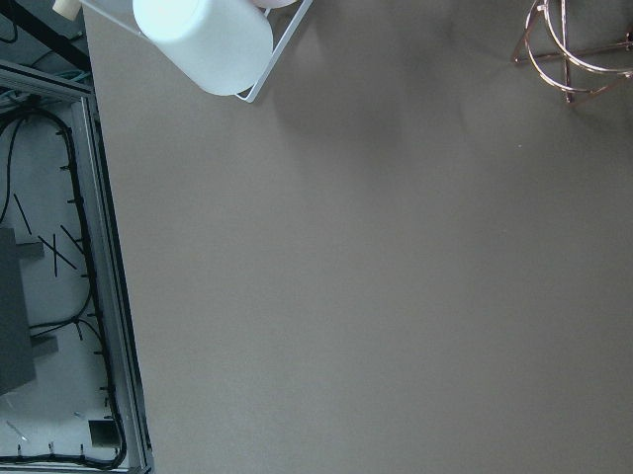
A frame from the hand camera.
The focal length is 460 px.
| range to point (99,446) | 132.4 centimeters |
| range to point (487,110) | 38.4 centimeters |
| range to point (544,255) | 38.5 centimeters |
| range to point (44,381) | 135.2 centimeters |
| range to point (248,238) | 44.3 centimeters |
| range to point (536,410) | 39.8 centimeters |
